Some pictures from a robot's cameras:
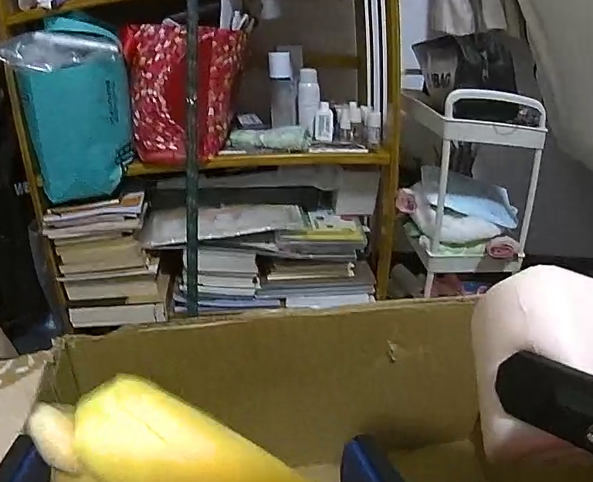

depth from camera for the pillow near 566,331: 12.1 cm.
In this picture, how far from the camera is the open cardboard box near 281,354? 23.0 cm.
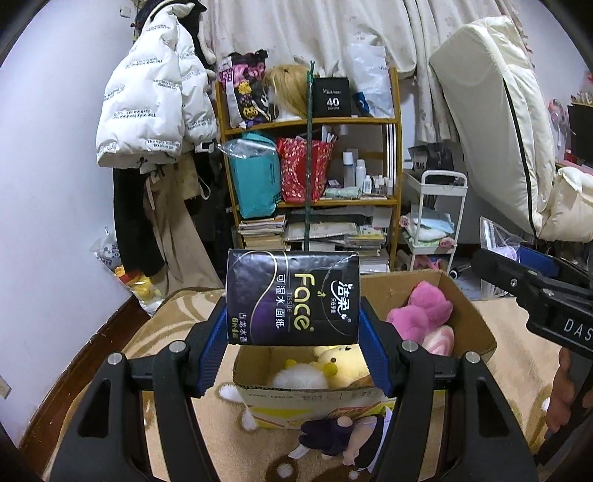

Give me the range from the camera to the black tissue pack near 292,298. 10.3 cm.
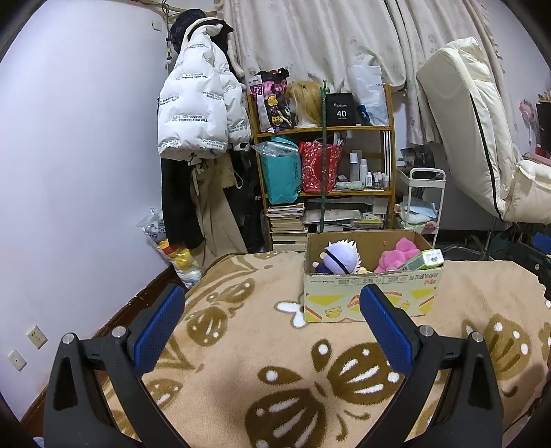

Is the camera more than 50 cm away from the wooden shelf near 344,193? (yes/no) Yes.
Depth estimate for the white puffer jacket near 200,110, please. 68.9 cm.
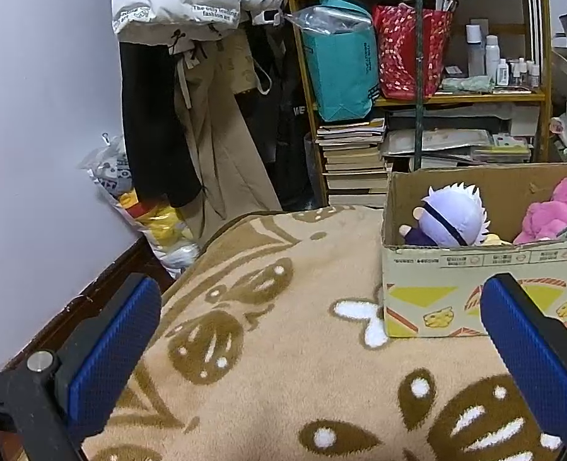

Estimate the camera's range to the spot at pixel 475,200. 38.0 cm.
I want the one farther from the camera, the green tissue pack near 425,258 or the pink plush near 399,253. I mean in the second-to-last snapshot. The pink plush.
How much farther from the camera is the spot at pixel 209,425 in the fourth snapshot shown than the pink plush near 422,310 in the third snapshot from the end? 9.1 cm.
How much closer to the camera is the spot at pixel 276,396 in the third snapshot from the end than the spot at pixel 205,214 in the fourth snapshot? 103.3 cm.
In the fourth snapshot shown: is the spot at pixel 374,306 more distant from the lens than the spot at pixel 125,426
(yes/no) Yes.
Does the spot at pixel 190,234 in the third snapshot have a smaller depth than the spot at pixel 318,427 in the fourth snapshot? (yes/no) No.
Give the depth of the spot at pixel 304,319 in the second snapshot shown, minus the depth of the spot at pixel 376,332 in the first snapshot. -13.8 cm.
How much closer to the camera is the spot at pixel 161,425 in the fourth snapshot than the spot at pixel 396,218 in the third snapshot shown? 60.8 cm.
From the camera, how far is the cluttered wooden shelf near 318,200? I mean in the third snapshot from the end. 89.7 cm.
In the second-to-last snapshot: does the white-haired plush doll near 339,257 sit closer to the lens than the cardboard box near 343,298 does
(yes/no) No.
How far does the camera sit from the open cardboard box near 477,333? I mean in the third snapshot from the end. 16.7 cm.
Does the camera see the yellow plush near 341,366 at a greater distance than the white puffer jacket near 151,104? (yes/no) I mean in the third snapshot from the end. No.
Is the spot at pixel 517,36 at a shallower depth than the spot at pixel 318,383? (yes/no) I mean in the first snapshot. No.
